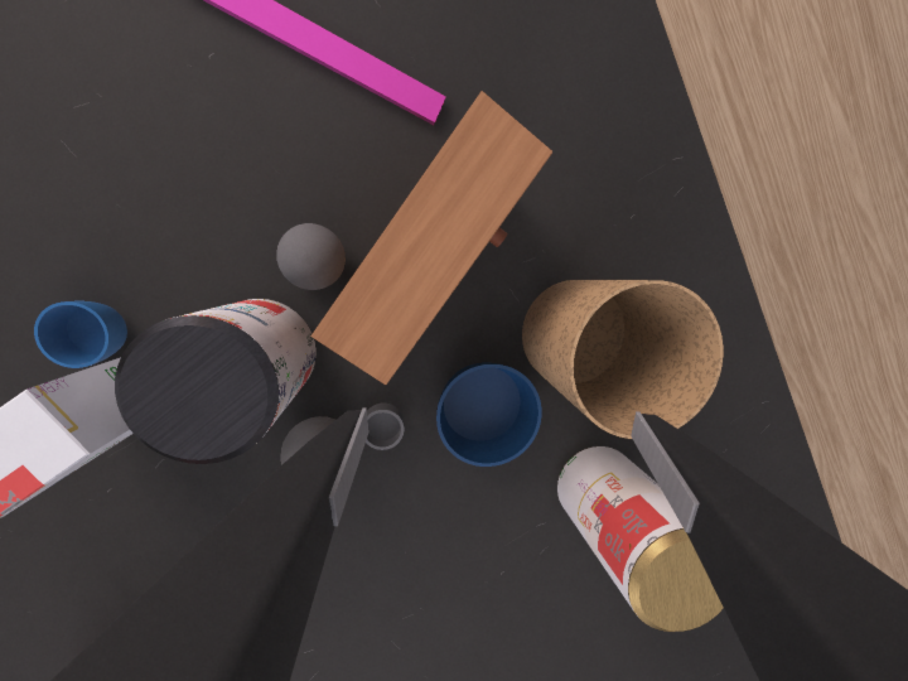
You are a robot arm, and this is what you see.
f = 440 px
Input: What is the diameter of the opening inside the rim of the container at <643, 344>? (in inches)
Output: 3.3
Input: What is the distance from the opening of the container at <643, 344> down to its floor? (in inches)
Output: 3.9
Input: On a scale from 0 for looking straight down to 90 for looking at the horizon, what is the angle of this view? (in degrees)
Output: 12
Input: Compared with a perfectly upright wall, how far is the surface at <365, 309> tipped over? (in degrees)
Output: 90
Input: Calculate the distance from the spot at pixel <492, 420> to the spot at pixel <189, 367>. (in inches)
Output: 8.4
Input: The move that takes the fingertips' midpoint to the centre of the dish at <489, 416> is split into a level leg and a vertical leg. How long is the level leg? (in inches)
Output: 3.0
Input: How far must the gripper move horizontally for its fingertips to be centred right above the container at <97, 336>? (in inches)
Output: 9.0
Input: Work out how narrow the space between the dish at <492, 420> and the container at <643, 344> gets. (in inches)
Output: 0.4
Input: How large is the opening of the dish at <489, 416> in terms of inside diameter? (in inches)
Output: 2.8
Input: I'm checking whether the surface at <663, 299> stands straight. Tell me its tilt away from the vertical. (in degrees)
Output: 2
